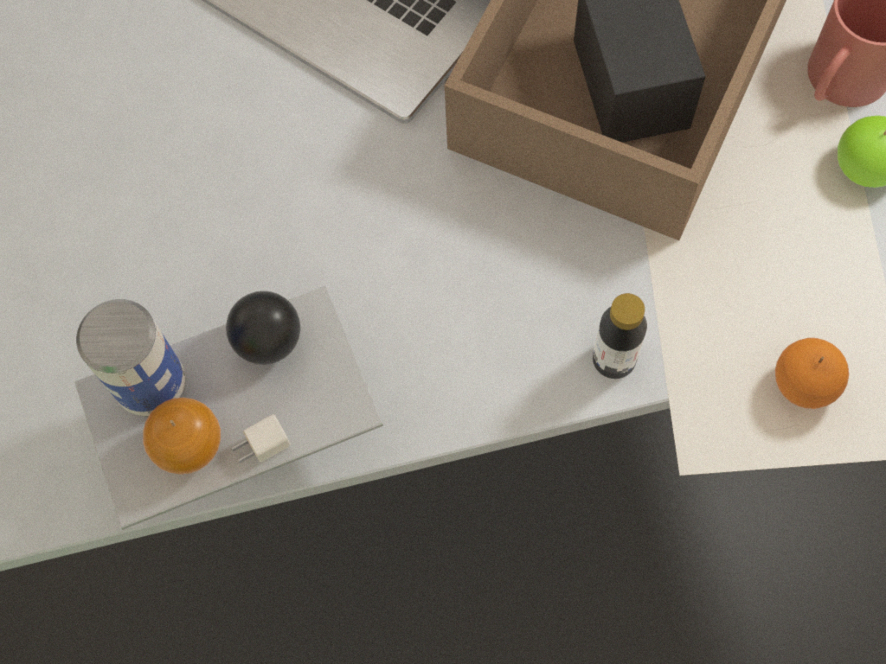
- Say the depth of the charger at pixel (264,439). Use inches. No need to be exact.
- 44 in
- What's the depth to the mug at pixel (850,55) in inches? No need to be exact.
- 49 in
- How far is the bottle at pixel (620,336) from me, looking through this camera in inches? No need to be exact.
- 45 in
- If I'm looking through this camera, how far away is the can at pixel (130,355) in inches? No need to be exact.
- 41 in
- Measure how far the mug at pixel (850,55) and the charger at pixel (264,439) are from each other. Use inches. No need to be exact.
- 27 in
- Give me the depth of the point at (121,379). Use inches. No need to be exact.
- 41 in
- How far into the scene is the point at (174,334), counting from the camera in inches? No need to be exact.
- 49 in
- Please tell me the depth of the point at (168,366) as seen from the camera. Use inches. No need to be exact.
- 43 in
